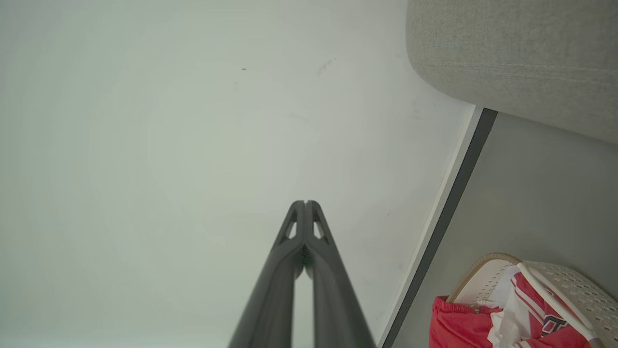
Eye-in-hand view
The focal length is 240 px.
(1) which of the spot at pixel (94, 281) and the clothing located at (483, 324) does the camera see from farther away
Solution: That's the spot at pixel (94, 281).
(2) Along the optical axis, what's the offset from the spot at pixel (81, 105) to the spot at pixel (141, 252)? Roughly is fine.
Solution: The spot at pixel (141, 252) sits 7 inches further back.
(3) Compute the norm of the vector from the spot at pixel (269, 235) to the clothing located at (483, 324). Roughly is fine.
Solution: Straight line: 21 inches.
(4) From this vantage point, how far off is the spot at pixel (515, 127)? Roughly is fine.
Solution: 20 inches, roughly.
(5) Distance of the spot at pixel (456, 131) from the lens? Roughly is fine.
Solution: Around 23 inches.
(6) Please compare the spot at pixel (553, 22) and the spot at pixel (269, 235) and say which is nearer to the camera.
Solution: The spot at pixel (553, 22), by the look of it.
(7) From the spot at pixel (94, 281), how far is the spot at pixel (515, 127)? Roughly is fine.
Solution: Approximately 49 inches.
